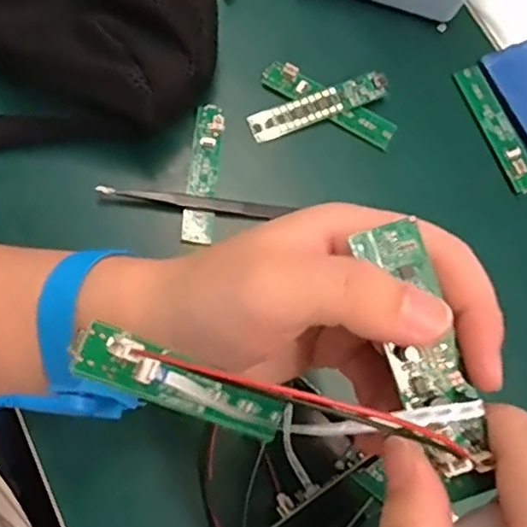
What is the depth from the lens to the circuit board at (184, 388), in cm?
20.7
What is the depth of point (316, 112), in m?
0.372
